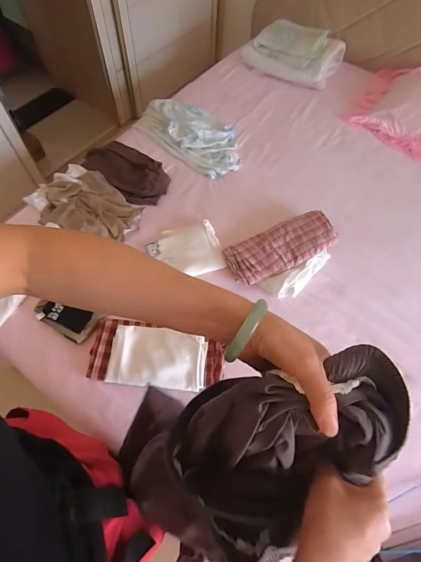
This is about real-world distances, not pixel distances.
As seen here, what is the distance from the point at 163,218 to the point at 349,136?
876mm

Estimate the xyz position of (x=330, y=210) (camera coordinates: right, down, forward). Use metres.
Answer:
(0.421, -0.245, 1.135)

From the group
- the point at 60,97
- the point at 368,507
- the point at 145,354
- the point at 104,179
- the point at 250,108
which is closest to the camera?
the point at 368,507

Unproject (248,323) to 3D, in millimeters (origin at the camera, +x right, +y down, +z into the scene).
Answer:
(33, 37, 281)

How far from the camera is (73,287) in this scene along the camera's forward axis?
0.29 metres

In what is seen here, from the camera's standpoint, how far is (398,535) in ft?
2.36

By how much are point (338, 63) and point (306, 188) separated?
919 mm

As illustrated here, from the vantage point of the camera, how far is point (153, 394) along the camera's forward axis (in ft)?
2.07

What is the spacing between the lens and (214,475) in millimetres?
359

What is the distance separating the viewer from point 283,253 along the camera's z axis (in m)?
1.02

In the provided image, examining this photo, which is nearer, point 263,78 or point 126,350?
point 126,350

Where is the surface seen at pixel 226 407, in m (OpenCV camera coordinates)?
(0.015, 0.117, 0.302)

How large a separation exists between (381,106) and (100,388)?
1511 mm

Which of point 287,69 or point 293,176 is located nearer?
point 293,176

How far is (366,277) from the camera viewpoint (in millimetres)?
1030

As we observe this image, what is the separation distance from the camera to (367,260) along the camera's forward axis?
1.06 m

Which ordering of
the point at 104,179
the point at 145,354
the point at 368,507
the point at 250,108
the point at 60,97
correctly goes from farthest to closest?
the point at 60,97
the point at 250,108
the point at 104,179
the point at 145,354
the point at 368,507

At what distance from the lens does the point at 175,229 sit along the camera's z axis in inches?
42.61

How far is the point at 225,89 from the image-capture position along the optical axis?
1481 millimetres

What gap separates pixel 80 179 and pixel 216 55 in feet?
4.89

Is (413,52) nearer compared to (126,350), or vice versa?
(126,350)

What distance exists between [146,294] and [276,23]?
1868 millimetres

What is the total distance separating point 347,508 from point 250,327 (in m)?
0.18
